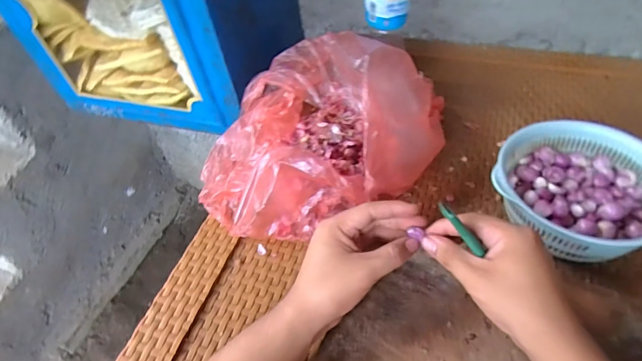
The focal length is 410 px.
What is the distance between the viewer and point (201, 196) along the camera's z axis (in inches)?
22.19

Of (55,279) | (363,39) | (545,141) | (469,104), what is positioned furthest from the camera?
(55,279)

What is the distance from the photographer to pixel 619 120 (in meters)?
0.646

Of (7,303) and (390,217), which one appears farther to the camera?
(7,303)

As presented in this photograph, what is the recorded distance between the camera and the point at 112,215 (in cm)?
132.8

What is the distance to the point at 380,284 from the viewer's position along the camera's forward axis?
0.444 metres

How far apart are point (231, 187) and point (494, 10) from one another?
609 mm

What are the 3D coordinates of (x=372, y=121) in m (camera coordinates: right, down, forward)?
(0.064, -0.073, 0.506)

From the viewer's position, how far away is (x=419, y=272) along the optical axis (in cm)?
45.6

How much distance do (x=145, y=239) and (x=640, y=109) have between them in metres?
1.377

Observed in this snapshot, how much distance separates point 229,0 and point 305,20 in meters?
0.312

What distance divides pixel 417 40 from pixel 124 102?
60.7 centimetres

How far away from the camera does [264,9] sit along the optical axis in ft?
2.392

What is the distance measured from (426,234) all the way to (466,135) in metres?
0.304

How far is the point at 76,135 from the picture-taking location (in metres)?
1.150

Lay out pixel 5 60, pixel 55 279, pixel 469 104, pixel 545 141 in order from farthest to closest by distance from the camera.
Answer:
pixel 55 279
pixel 5 60
pixel 469 104
pixel 545 141

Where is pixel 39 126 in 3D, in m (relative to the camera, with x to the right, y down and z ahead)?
(-0.716, -0.138, 1.047)

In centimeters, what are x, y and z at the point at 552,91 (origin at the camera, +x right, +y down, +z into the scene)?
(39.9, -15.3, 70.9)

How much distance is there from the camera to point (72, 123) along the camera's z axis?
3.708 ft

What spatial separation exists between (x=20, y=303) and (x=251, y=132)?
3.112 ft

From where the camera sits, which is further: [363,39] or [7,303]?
[7,303]

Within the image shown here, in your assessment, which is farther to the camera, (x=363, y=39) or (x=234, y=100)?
(x=234, y=100)

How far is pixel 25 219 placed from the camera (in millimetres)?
1047
